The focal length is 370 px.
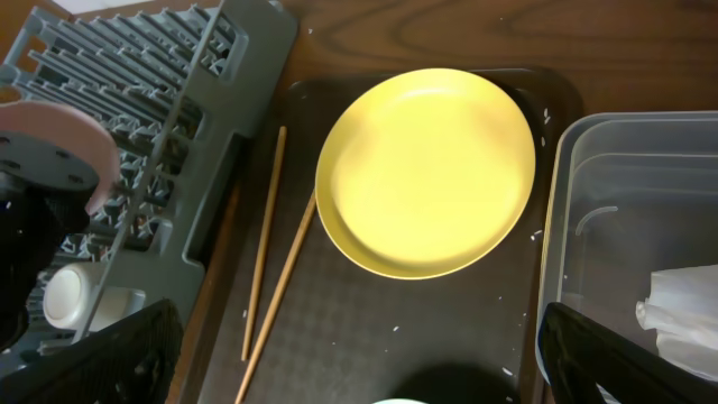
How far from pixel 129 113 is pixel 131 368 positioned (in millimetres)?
529

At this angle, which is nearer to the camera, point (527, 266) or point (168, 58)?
point (527, 266)

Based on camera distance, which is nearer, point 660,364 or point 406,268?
point 660,364

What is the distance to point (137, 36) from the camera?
496 mm

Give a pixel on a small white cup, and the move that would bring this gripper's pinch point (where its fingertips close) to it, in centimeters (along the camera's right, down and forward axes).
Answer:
[73, 297], offset (-24.5, 5.0, 21.9)

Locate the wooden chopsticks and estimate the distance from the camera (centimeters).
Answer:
[264,242], 36.5 centimeters

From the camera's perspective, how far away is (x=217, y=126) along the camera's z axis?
0.381 m

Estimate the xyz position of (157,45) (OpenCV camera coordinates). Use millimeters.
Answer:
(-276, -215, 502)

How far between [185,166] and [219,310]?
149 mm

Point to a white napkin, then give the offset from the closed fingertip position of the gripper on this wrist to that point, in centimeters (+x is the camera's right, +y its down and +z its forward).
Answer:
[687,321], offset (17.4, 2.9, 9.5)

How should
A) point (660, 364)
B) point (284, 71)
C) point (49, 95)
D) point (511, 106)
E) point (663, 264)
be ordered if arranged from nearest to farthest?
1. point (660, 364)
2. point (663, 264)
3. point (511, 106)
4. point (284, 71)
5. point (49, 95)

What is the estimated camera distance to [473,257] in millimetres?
263

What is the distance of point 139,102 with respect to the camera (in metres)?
0.457

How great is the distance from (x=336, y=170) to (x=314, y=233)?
64 millimetres

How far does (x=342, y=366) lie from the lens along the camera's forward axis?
297mm

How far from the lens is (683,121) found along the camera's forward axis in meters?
0.160

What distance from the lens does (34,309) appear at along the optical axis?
0.408 m

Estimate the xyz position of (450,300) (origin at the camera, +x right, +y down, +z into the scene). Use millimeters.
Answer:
(72, 76, 276)

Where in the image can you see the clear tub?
(606, 180)

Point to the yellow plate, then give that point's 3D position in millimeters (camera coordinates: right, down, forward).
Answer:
(426, 167), at (61, -28, 314)

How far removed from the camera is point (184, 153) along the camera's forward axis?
14.19 inches

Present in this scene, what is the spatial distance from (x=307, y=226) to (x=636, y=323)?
26.0 centimetres
